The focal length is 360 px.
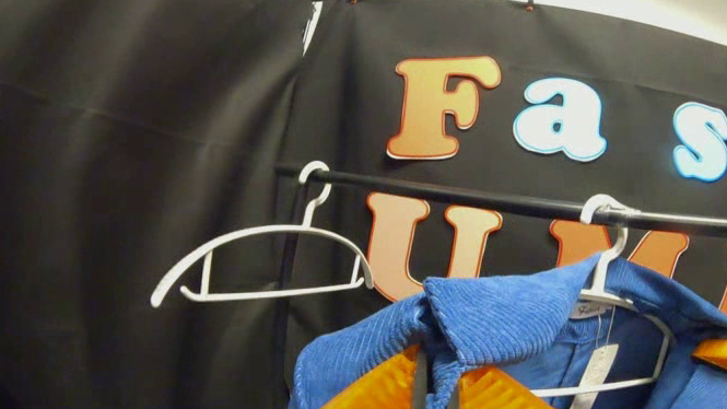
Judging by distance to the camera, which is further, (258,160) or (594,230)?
(258,160)

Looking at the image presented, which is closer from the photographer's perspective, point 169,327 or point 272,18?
point 169,327

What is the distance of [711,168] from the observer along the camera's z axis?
0.51 metres

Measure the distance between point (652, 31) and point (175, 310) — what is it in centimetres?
142.7

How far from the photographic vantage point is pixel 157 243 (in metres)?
0.59

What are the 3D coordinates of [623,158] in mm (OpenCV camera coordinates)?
(578, -111, 619)

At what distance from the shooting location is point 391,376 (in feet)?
0.38

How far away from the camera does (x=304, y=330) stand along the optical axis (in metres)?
0.95

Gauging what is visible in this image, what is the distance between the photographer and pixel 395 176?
826 mm

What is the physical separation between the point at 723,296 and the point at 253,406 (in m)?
1.31

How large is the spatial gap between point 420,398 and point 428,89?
2.732 feet

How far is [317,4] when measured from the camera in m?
1.03

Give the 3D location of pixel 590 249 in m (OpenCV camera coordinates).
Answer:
(0.469, 0.120, 0.617)

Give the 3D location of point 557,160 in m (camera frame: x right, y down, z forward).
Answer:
(0.426, -0.108, 0.682)

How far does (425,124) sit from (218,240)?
2.014 feet

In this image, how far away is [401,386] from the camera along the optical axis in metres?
0.11

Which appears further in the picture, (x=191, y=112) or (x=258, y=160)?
(x=258, y=160)

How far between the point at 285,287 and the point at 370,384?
13.88 inches

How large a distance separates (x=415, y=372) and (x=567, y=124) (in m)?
0.77

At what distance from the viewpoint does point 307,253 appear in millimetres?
920

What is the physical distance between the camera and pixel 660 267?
21.99 inches
